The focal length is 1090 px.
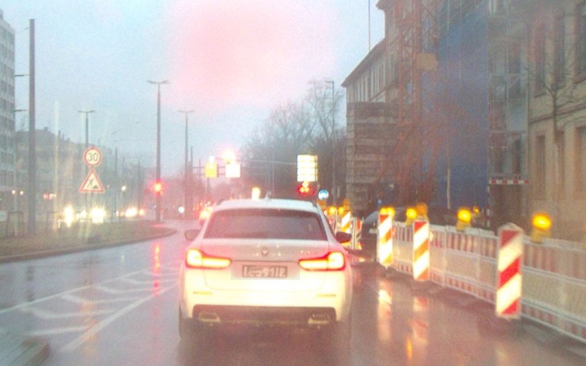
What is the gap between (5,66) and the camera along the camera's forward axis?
3277 centimetres

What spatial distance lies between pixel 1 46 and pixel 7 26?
2.03 ft

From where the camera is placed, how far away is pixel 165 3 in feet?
110

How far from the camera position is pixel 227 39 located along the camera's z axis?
10.3m

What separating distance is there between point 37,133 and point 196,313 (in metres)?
23.9

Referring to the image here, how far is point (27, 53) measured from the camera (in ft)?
108

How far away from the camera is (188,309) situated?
406 inches

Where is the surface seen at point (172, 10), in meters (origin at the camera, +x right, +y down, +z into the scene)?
(-3.72, -5.07, 33.44)

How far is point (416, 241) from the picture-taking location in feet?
64.7

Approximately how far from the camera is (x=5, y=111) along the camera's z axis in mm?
32902

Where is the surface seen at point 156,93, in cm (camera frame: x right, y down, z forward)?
(-426, -267, 3365)

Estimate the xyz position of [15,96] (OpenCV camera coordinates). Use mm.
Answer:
(-8471, -2529, 32805)

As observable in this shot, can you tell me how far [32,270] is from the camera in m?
33.1

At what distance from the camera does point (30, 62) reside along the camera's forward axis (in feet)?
108
